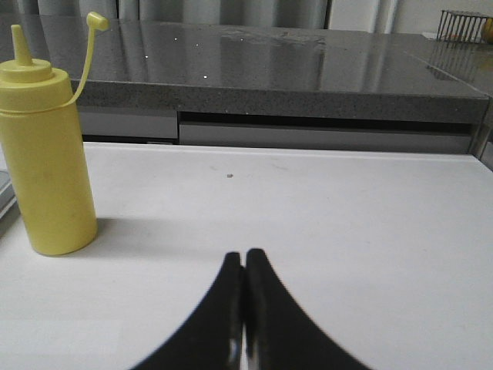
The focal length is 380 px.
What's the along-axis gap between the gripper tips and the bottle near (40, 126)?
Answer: 190 millimetres
